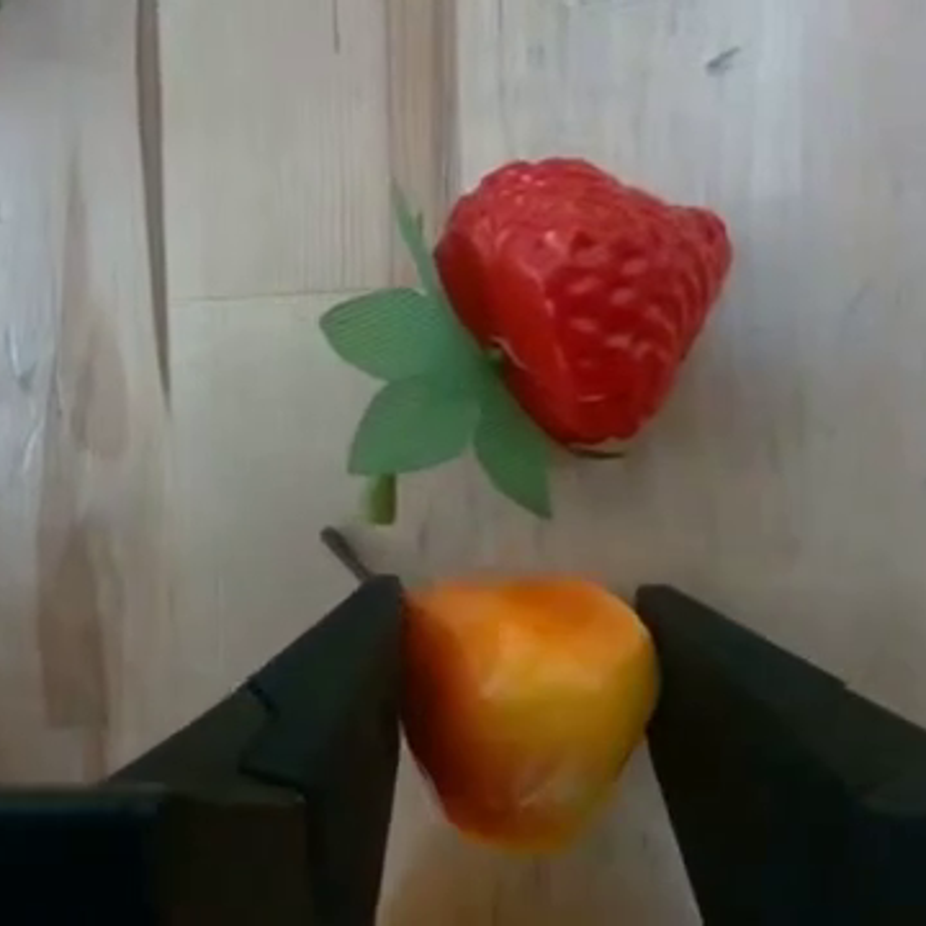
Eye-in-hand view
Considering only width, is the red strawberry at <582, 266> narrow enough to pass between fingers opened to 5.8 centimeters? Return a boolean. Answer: True
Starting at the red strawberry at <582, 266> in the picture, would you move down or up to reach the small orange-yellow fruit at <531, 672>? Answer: down
